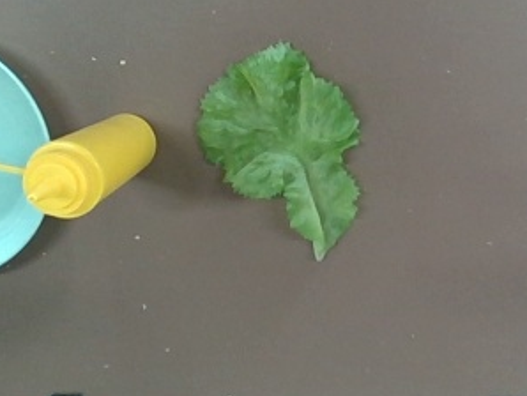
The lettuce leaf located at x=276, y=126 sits 534 mm from the camera.
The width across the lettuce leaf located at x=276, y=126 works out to 149 mm.
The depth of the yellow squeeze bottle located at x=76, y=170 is 399 mm.
